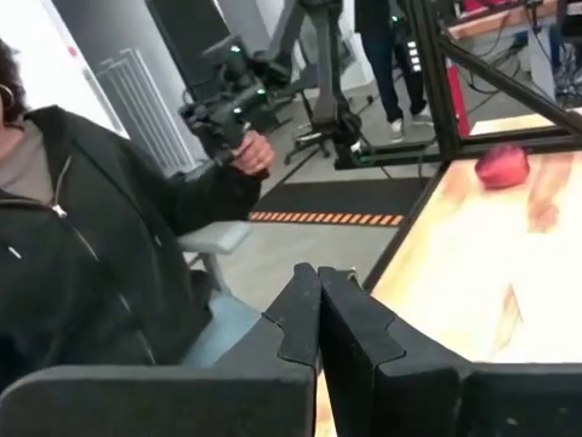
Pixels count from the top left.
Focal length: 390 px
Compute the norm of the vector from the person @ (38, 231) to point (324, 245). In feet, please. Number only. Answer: 5.4
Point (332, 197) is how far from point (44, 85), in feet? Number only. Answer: 9.1
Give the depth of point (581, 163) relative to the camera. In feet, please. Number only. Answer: 2.0
